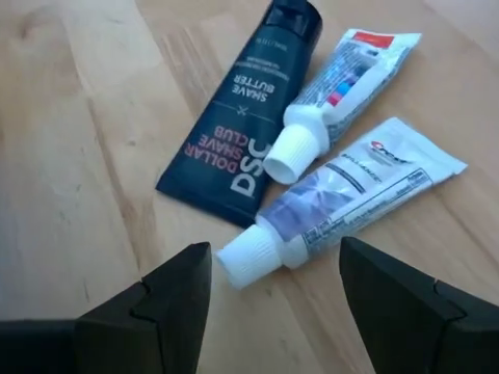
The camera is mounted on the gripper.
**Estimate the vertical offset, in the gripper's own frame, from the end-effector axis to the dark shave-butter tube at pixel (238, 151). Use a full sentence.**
In gripper coordinates, the vertical delta from the gripper's pointing axis to the dark shave-butter tube at pixel (238, 151) is 23 mm up.

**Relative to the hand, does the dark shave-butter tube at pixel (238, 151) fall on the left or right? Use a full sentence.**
Compared with the jaws, the dark shave-butter tube at pixel (238, 151) is off to the left.

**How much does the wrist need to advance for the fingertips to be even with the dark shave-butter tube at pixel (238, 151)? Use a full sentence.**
Along the tool axis, the dark shave-butter tube at pixel (238, 151) sits beyond the tool tip by 41 mm.

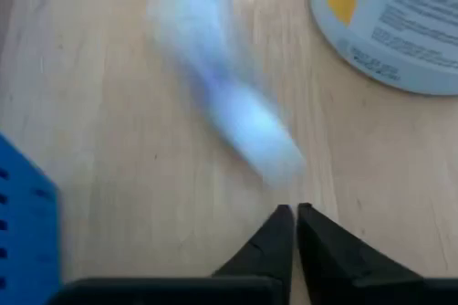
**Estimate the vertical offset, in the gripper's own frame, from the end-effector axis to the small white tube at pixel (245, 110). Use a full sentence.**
In gripper coordinates, the vertical delta from the gripper's pointing axis to the small white tube at pixel (245, 110) is 37 mm up.

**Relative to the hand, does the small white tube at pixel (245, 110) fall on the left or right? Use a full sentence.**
Compared with the jaws, the small white tube at pixel (245, 110) is off to the left.

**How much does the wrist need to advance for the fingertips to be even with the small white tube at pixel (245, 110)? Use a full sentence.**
Along the tool axis, the small white tube at pixel (245, 110) sits beyond the tool tip by 15 mm.

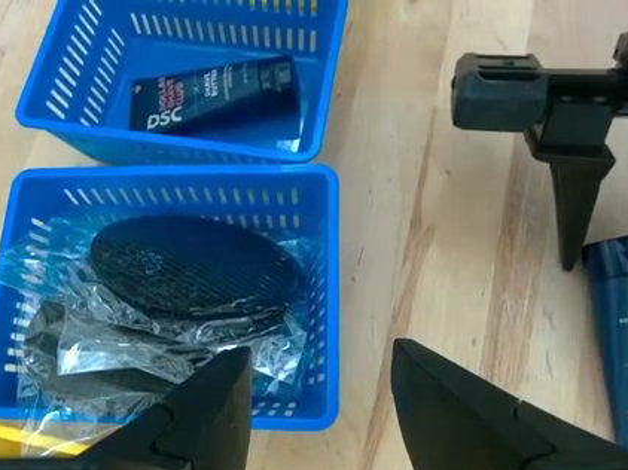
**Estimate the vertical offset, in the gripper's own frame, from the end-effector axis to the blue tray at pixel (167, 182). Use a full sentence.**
In gripper coordinates, the vertical delta from the gripper's pointing axis to the blue tray at pixel (167, 182) is 19 mm up.

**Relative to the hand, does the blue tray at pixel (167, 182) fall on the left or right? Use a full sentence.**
Compared with the jaws, the blue tray at pixel (167, 182) is off to the left.

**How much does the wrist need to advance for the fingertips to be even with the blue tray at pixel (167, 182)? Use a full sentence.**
Along the tool axis, the blue tray at pixel (167, 182) sits beyond the tool tip by 128 mm.

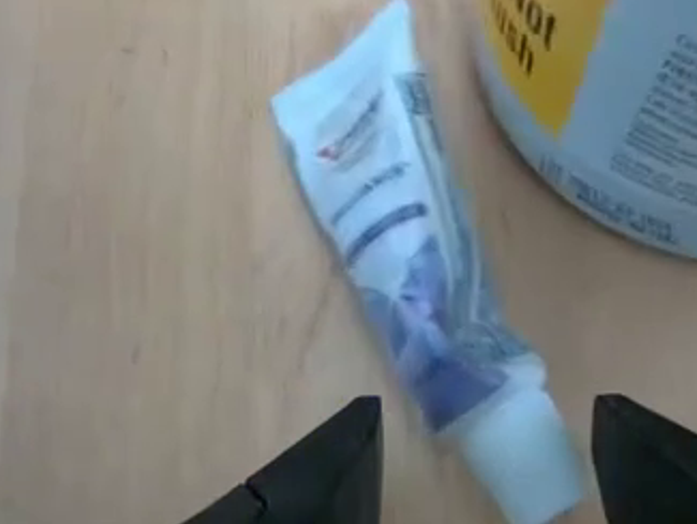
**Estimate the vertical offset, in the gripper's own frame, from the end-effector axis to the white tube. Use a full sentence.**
In gripper coordinates, the vertical delta from the gripper's pointing axis to the white tube is 18 mm up.

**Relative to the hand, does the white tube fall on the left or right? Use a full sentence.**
Compared with the jaws, the white tube is off to the left.

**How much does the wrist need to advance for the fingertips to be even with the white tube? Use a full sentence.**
Along the tool axis, the white tube sits beyond the tool tip by 14 mm.

